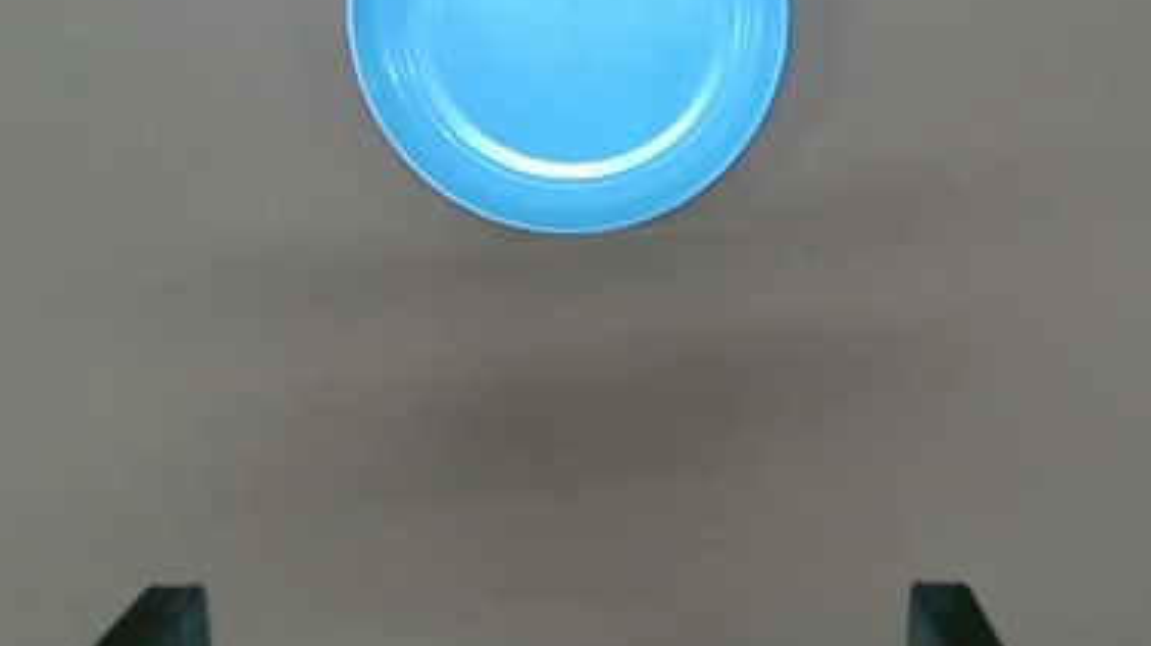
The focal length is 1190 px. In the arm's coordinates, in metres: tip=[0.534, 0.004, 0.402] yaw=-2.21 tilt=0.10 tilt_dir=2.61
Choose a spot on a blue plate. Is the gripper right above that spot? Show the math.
Blue plate: at (570, 7)
Going straight down, the gripper lands at: (605, 131)
Offset right in the picture ≈ -0.014 m
Offset up in the picture ≈ 0.058 m
Picture right, in the arm's axes = (cos(yaw), sin(yaw)) = (cos(-2.21), sin(-2.21)) = (-0.597, -0.803)
Picture up, in the arm's axes = (-sin(yaw), cos(yaw)) = (0.803, -0.597)
Move = offset right · picture right + offset up · picture up = -0.014 · (-0.597, -0.803) + 0.058 · (0.803, -0.597) = (0.055, -0.023) m
New position = tip + move = (0.534, 0.004) + (0.055, -0.023) = (0.589, -0.019) m
Distance to move = √(0.055² + (-0.023)²) = 0.060 m
Lined up (within 0.02 m)? 0.060 ≥ 0.02, so no
